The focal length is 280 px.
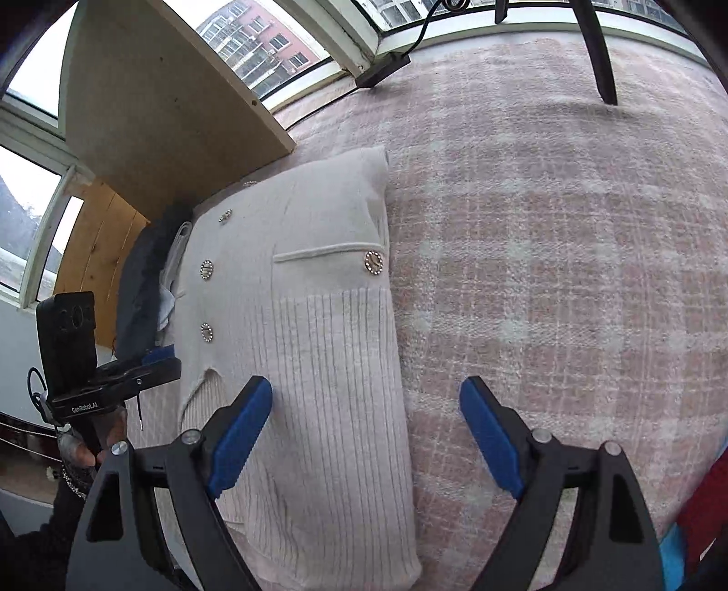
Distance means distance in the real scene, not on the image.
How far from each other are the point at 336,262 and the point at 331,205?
35mm

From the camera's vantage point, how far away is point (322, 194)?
0.149 metres

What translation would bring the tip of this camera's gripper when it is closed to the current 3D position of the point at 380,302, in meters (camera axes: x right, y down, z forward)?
(0.007, -0.037, 0.000)

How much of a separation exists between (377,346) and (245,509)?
13.3 centimetres

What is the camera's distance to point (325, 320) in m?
0.130

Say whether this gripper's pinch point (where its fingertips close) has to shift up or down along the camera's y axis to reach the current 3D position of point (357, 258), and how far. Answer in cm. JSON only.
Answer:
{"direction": "up", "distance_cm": 5.8}

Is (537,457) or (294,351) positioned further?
(294,351)

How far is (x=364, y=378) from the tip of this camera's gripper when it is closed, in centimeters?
1.0

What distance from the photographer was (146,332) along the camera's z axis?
0.311 meters

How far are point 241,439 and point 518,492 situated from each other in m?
0.089

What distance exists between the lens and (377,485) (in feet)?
0.347

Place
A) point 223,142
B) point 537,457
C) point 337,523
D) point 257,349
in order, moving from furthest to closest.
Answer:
point 223,142 → point 257,349 → point 337,523 → point 537,457

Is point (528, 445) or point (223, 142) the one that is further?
point (223, 142)

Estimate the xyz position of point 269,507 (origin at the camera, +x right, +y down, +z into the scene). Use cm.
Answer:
(-5.3, 11.5, 12.2)

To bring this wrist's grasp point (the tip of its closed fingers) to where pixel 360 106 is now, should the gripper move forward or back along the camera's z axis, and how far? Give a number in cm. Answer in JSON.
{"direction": "forward", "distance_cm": 9.8}

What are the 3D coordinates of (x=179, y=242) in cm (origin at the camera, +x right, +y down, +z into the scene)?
(-26.1, -8.8, 33.2)

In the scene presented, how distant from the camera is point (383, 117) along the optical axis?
7.90 inches

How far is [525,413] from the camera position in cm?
9.3

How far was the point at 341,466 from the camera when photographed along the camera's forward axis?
0.366ft

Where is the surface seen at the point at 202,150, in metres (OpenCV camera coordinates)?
(-0.202, -0.194, 0.273)

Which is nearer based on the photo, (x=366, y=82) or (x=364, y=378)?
(x=364, y=378)

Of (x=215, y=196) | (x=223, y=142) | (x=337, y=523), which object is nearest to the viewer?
(x=337, y=523)

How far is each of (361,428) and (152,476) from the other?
87 millimetres

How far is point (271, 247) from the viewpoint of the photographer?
15.0 cm

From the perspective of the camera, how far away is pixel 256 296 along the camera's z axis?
0.147 m

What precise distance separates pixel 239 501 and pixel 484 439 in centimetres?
15.0

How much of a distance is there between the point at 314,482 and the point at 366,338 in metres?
0.076
